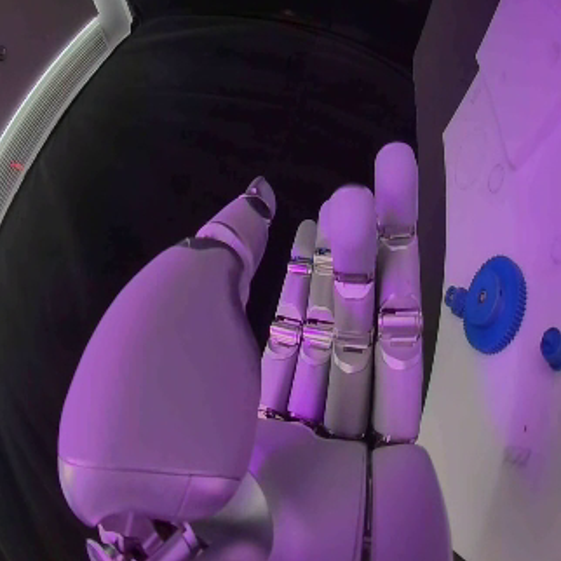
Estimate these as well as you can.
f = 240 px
[request] In this picture, how far from the camera is the spot at (84, 51), in mm? No need to be exact.
[reply] It's about 811 millimeters away.
[request] What's the distance from my viewpoint to the spot at (250, 119), in mm? No need to be exact.
[reply] Looks like 713 millimeters.
[request] Length of the straight line joining the spot at (250, 119) and the spot at (84, 51), in mm? No need to be exact.
[reply] The distance is about 1214 millimeters.
